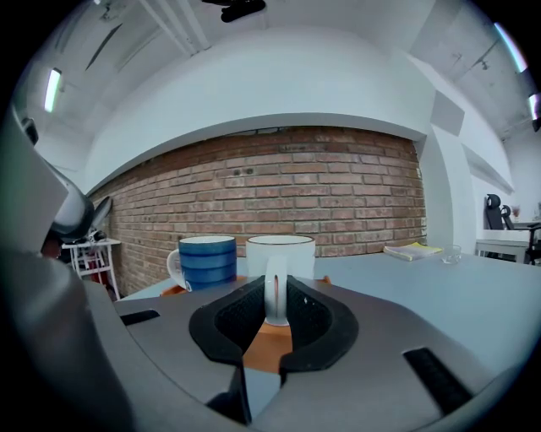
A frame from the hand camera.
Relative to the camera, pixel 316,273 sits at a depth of 0.402 m.
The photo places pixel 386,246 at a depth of 0.521 m.
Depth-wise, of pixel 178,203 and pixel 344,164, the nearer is pixel 344,164.
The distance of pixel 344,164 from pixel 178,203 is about 0.945 m.
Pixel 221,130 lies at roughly 0.561 m from the camera.
